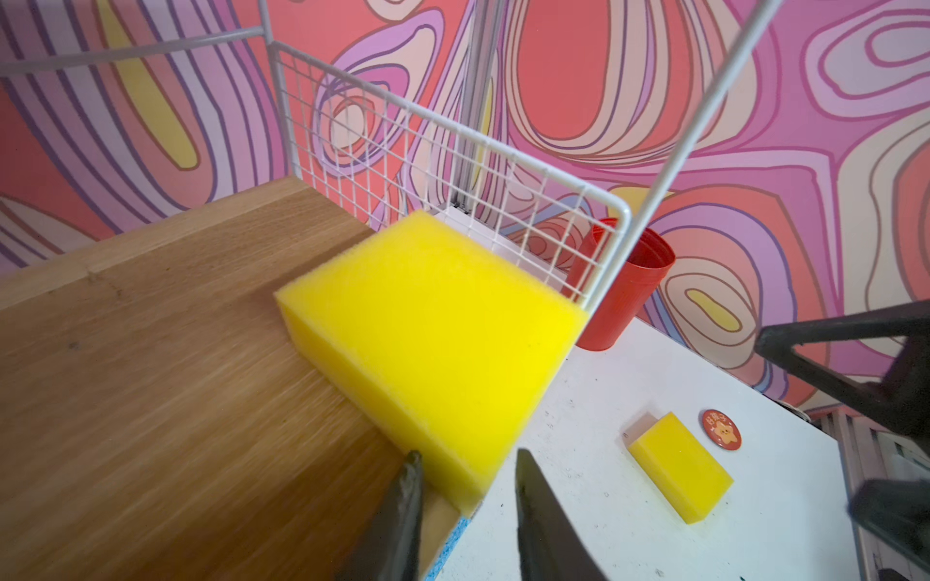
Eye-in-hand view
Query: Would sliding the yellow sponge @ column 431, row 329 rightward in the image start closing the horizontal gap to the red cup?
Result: yes
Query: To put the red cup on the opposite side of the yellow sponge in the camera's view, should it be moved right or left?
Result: left
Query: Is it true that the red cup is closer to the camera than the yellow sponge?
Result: no
